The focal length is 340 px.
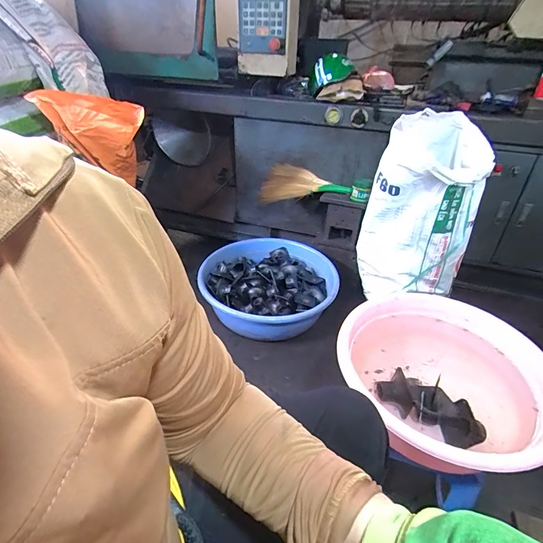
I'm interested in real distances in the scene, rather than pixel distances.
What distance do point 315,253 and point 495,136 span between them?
0.921 metres

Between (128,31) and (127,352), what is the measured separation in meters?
1.954

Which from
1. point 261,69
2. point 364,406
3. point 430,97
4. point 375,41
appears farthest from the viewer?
point 375,41

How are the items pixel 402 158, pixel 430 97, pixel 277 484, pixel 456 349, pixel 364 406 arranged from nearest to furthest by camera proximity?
1. pixel 277 484
2. pixel 364 406
3. pixel 456 349
4. pixel 402 158
5. pixel 430 97

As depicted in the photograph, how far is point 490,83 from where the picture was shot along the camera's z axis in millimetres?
1699

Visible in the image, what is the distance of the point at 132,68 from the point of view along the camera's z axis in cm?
176.7

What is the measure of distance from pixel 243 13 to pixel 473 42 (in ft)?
3.315

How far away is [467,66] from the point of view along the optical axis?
1.615 m

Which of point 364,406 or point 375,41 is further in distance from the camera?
point 375,41

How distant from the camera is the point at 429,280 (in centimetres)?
140.2

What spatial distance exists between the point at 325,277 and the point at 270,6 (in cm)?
116.2

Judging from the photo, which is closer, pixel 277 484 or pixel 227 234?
pixel 277 484

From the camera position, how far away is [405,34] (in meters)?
2.284

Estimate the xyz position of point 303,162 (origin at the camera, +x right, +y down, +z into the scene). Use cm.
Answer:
(15.8, -54.1, 169.5)

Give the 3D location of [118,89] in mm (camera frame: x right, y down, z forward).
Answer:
(-853, -1019, 1911)

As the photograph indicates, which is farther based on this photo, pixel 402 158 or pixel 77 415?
pixel 402 158

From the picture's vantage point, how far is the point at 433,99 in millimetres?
1494

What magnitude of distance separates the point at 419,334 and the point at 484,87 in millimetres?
1489

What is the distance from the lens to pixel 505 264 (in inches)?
68.84

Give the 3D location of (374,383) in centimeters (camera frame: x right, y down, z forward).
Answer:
(23.0, 25.0, 76.5)

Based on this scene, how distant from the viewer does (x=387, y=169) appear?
125.8cm

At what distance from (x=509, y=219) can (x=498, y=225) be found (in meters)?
0.054

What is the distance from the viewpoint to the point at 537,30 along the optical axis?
161.4 centimetres
